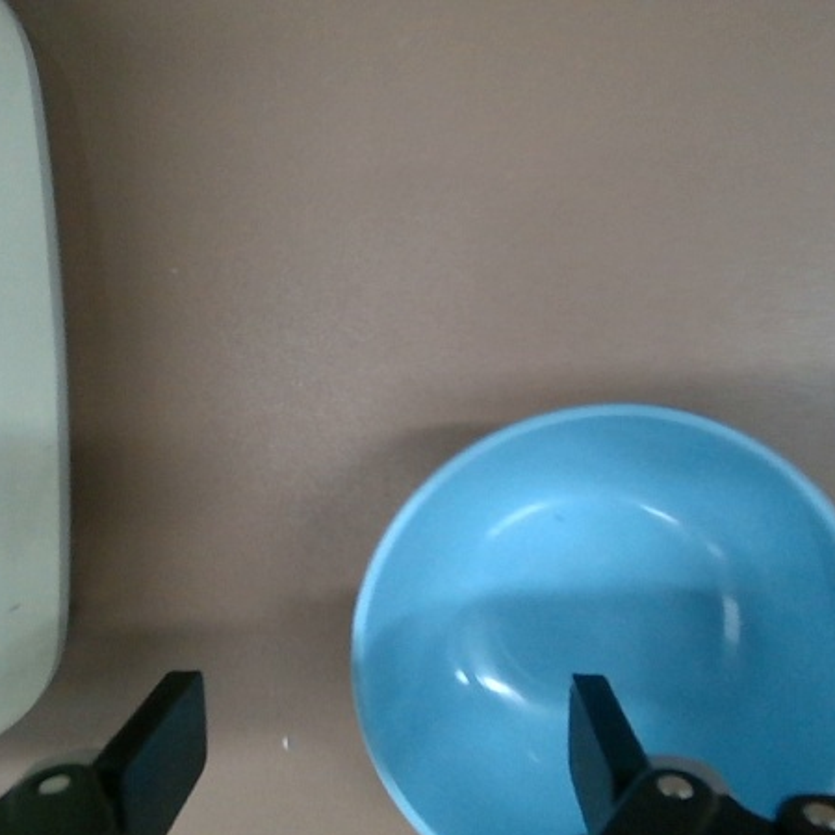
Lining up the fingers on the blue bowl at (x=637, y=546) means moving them 73 millimeters to the right and 29 millimeters up.
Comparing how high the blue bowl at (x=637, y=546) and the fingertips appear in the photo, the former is higher.
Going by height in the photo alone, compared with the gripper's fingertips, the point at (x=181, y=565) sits higher.
